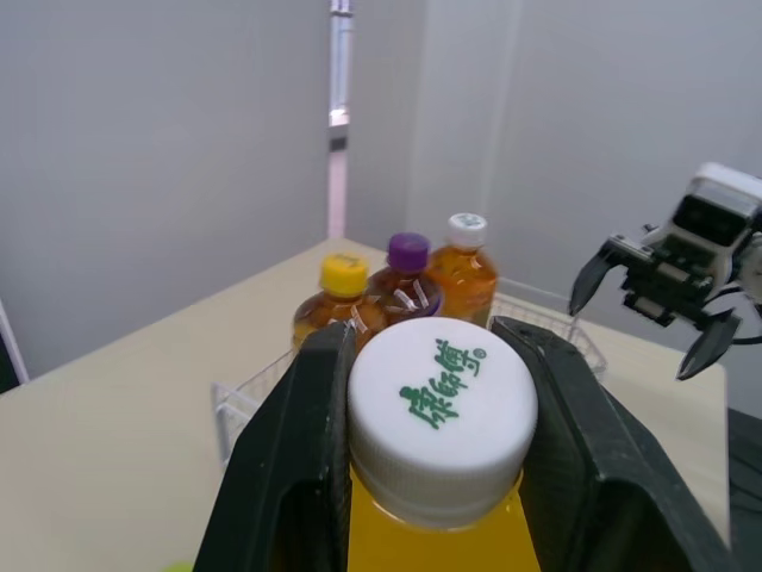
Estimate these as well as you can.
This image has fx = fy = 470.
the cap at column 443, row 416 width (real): 2.9 cm.
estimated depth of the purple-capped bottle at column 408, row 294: 33.7 cm.
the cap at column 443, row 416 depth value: 7.3 cm.
